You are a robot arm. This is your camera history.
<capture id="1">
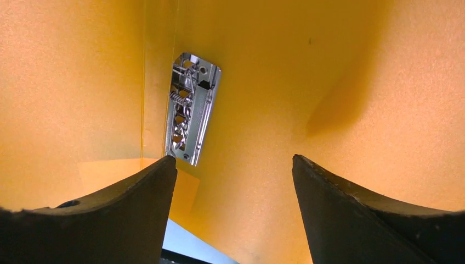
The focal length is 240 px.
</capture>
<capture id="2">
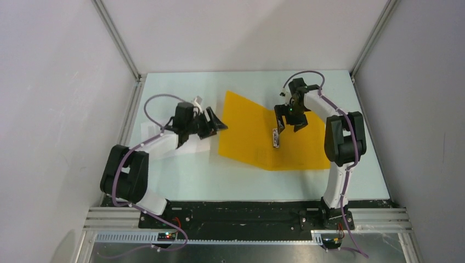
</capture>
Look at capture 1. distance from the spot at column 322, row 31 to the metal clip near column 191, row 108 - 4.0 inches
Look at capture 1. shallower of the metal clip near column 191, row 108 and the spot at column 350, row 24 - The spot at column 350, row 24
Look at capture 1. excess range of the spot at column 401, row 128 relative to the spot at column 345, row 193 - 2.1 inches
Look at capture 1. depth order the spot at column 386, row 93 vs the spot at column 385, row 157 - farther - The spot at column 385, row 157
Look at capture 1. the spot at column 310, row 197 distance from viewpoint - 4.5 inches
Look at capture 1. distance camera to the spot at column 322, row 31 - 4.8 inches
